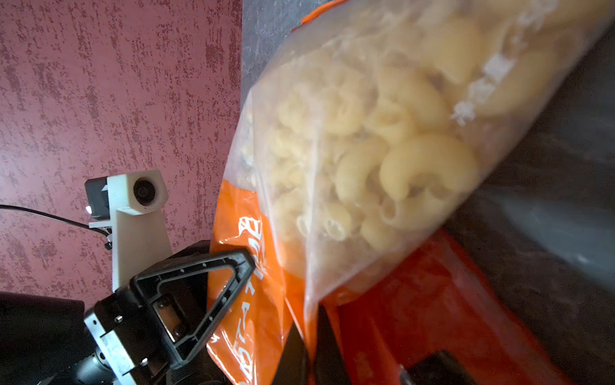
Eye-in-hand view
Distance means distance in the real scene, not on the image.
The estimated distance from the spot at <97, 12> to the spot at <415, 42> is 474 millimeters.
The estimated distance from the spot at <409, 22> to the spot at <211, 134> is 476 millimeters.
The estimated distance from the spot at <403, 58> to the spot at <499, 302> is 92 millimeters.
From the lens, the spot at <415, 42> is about 65 millimeters away.
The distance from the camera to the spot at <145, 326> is 158 millimeters.
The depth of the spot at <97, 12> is 329 millimeters.
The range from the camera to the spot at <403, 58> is 66 millimeters.
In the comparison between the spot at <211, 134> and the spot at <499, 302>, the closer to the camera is the spot at <499, 302>.
